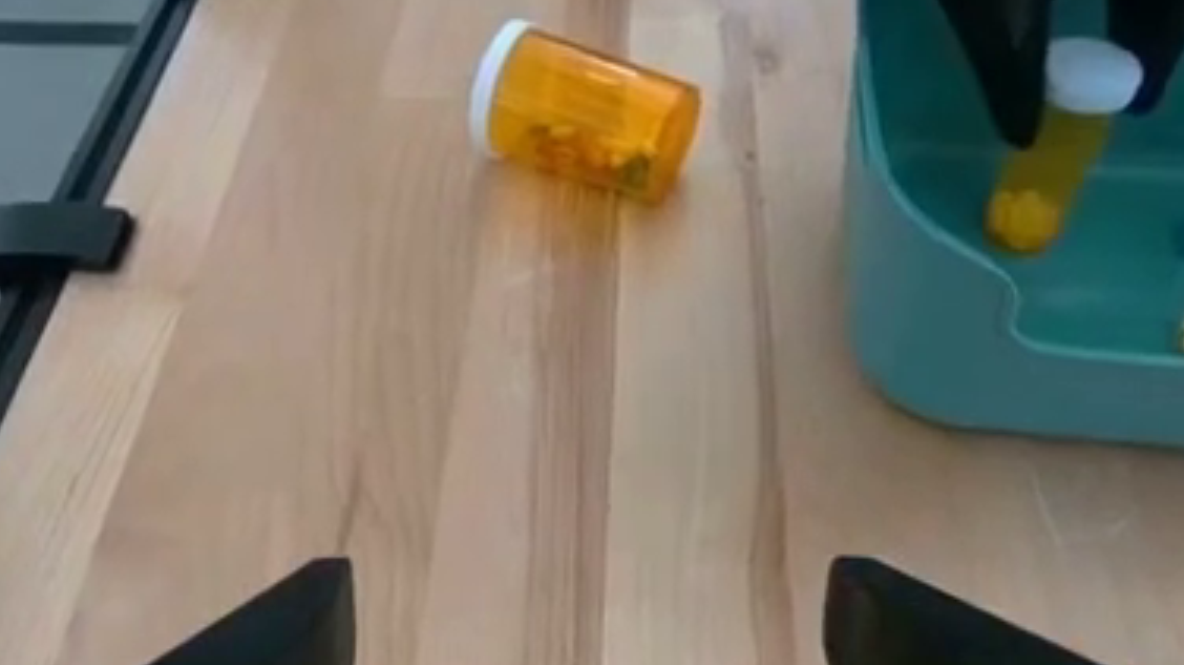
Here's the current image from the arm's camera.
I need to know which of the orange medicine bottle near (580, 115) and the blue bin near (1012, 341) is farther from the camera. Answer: orange medicine bottle
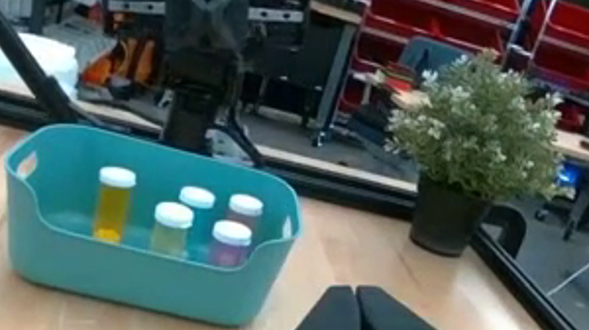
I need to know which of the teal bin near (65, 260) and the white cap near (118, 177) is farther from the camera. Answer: white cap
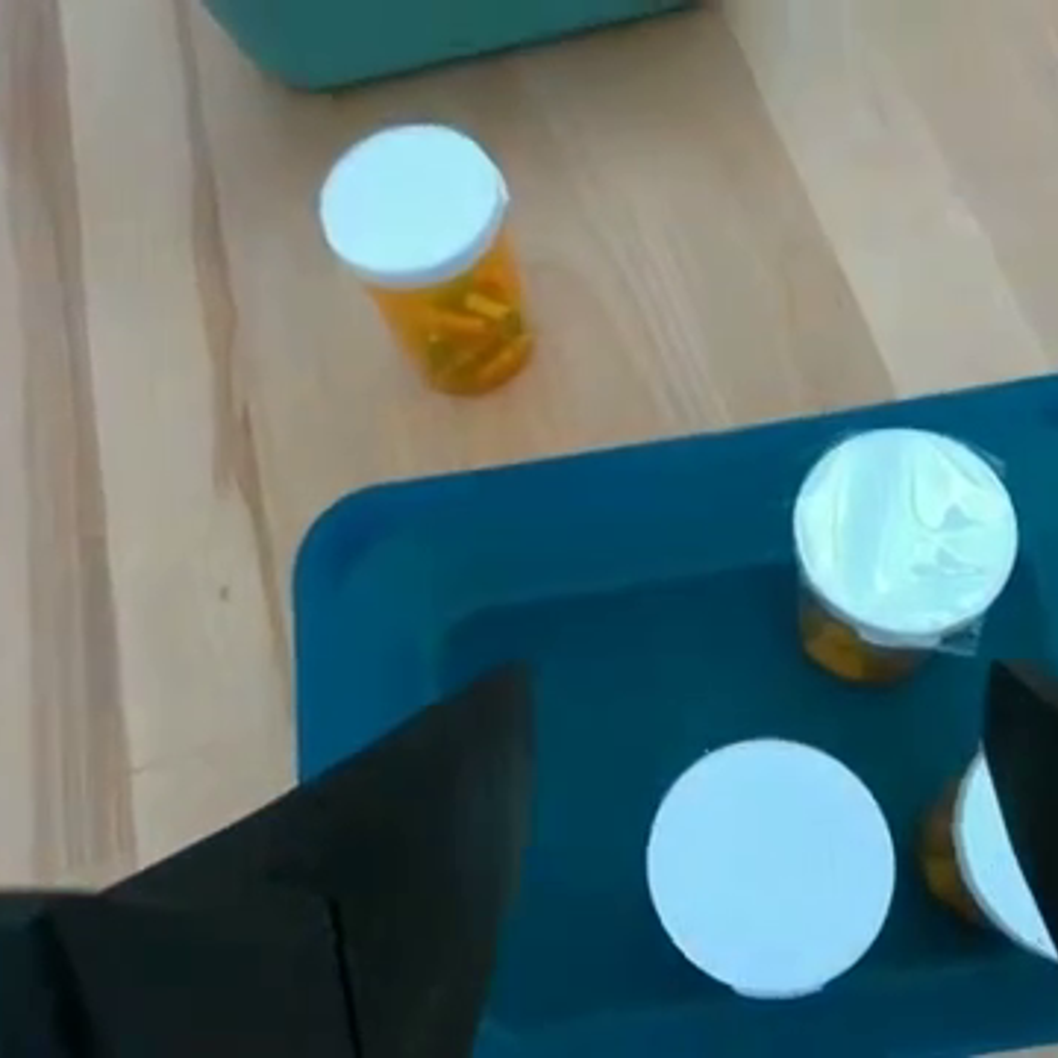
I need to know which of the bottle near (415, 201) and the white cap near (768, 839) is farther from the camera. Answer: bottle
